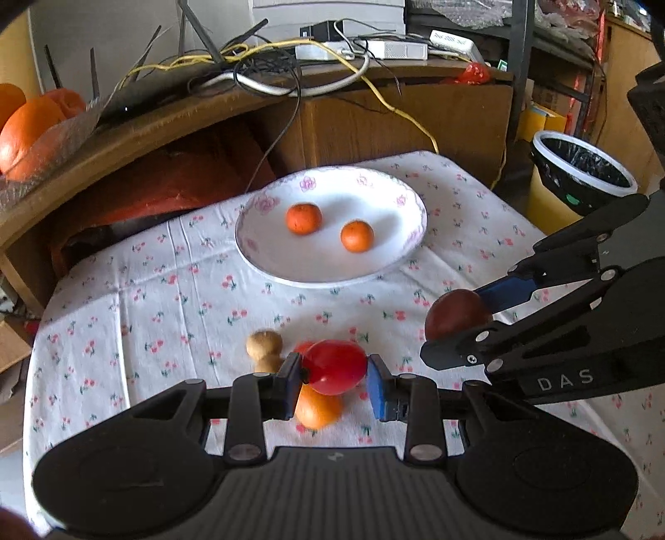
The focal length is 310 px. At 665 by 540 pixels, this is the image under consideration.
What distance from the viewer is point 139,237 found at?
32.1 cm

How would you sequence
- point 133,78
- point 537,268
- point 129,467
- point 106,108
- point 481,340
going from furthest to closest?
point 133,78 > point 106,108 > point 537,268 > point 481,340 > point 129,467

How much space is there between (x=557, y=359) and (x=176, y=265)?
0.325 meters

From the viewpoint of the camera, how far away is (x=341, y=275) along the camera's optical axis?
266mm

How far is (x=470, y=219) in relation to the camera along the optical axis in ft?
1.039

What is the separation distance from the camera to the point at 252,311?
255 mm

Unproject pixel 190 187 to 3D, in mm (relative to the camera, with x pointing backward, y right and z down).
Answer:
(-338, -178, -123)

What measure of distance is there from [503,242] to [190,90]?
408 mm

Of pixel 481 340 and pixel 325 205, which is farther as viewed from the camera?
pixel 325 205

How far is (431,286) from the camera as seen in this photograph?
0.854 ft

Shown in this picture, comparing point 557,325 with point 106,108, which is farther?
point 106,108

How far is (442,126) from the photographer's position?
42.4cm

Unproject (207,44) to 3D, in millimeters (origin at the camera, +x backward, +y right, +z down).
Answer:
(-328, -192, -367)

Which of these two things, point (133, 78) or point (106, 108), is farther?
point (133, 78)

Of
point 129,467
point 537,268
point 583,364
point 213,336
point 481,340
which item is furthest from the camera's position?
point 213,336

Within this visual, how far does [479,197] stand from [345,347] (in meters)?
0.293

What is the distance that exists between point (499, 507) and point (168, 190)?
0.400 meters

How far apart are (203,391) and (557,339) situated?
118 millimetres

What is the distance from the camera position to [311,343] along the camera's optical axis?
0.748 feet

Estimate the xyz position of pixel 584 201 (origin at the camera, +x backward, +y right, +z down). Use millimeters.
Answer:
(-413, 459, -158)

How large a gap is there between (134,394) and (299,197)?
0.869 ft

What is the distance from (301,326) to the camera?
0.241 metres

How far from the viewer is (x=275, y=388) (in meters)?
0.110
